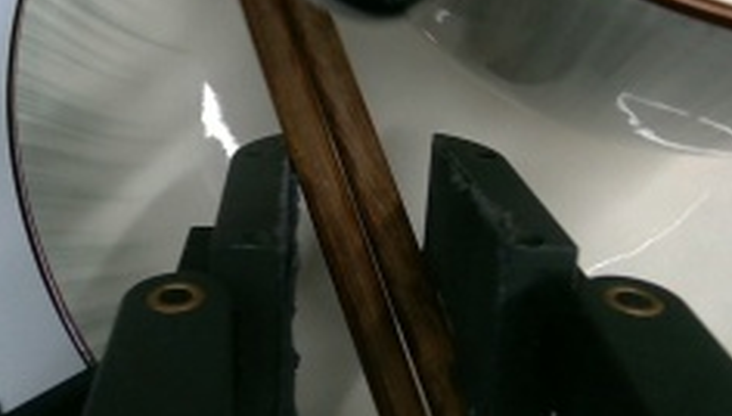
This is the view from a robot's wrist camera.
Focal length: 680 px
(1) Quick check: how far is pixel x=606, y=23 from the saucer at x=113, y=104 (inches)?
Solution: 3.3 inches
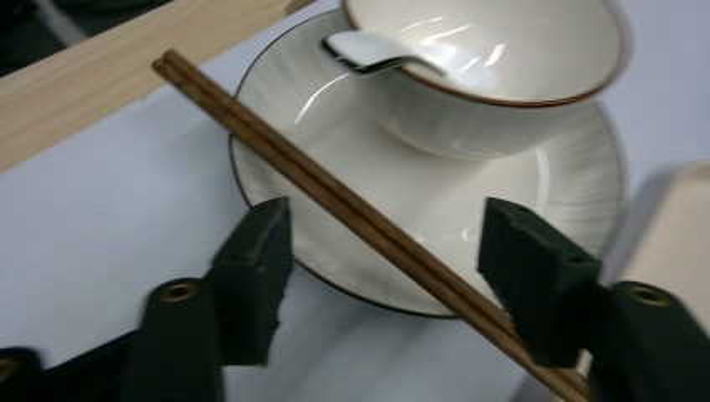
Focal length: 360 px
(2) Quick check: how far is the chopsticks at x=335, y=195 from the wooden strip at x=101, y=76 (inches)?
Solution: 7.6 inches
